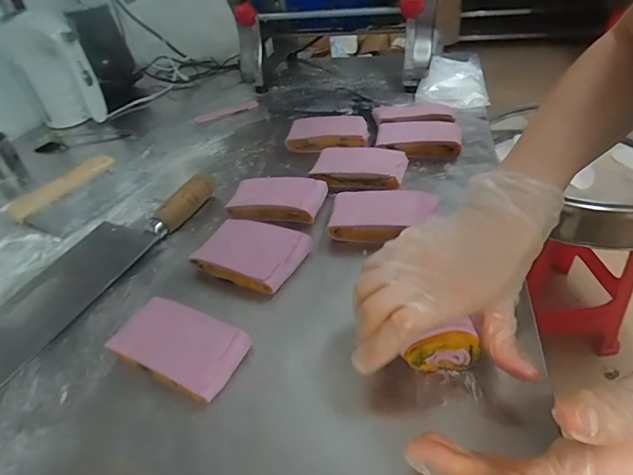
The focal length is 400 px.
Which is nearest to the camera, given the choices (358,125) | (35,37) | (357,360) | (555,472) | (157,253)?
(555,472)

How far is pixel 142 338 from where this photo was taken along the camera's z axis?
320 mm

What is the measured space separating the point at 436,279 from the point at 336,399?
0.123m

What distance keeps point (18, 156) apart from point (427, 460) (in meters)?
0.728

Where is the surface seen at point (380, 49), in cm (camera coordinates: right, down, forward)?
(26.6, -78.5, 167.6)

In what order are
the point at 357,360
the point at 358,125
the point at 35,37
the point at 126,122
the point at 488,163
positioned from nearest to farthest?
the point at 357,360
the point at 488,163
the point at 358,125
the point at 35,37
the point at 126,122

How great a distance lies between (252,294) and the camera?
15.17 inches

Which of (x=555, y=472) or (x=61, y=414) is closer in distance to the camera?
(x=555, y=472)

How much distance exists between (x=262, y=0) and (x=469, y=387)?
0.719 m

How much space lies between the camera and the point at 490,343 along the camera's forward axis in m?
0.264

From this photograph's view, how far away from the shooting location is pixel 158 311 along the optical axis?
33.6 centimetres

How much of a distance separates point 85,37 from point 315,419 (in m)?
0.780

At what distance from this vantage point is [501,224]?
275mm

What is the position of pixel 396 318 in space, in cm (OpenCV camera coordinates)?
(5.3, 5.3, 26.4)

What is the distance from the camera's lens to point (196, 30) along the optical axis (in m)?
0.939

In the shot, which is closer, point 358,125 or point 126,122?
point 358,125

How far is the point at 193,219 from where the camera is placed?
0.470 m

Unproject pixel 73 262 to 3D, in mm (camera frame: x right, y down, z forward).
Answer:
(-261, 27, 432)

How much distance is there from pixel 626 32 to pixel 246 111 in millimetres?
533

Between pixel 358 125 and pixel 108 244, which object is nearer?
pixel 108 244

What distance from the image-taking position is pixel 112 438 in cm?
28.1

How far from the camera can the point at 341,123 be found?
574 millimetres

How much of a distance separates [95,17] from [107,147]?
0.247 metres
